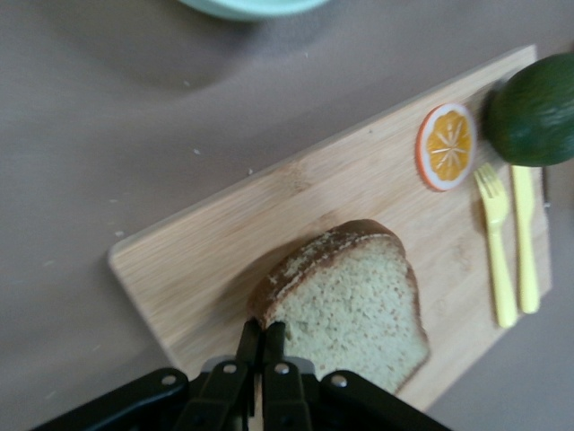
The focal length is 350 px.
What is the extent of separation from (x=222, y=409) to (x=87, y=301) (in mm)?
109

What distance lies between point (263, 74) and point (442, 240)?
172 millimetres

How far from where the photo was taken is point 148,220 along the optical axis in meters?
0.172

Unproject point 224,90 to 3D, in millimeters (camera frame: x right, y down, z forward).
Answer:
(-33, -65, 177)

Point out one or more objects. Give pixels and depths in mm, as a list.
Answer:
- cutting board (296, 215): 194 mm
- orange slice (445, 145): 232 mm
- yellow fork (497, 237): 278 mm

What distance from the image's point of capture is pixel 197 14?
0.539 feet

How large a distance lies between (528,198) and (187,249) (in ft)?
0.931

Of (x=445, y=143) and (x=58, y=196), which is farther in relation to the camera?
(x=445, y=143)

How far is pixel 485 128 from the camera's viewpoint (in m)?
0.250

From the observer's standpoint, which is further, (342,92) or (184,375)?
(342,92)

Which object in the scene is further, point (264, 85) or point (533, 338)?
point (533, 338)

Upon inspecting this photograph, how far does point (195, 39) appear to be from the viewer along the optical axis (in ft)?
0.545

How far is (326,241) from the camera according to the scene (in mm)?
174

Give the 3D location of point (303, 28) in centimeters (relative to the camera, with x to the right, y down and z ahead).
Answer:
(0.8, -10.4, 19.1)

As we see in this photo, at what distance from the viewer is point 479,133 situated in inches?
9.79

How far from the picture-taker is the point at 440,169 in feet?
0.773

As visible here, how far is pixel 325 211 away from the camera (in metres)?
0.202

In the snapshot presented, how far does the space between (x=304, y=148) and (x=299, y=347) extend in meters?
0.110
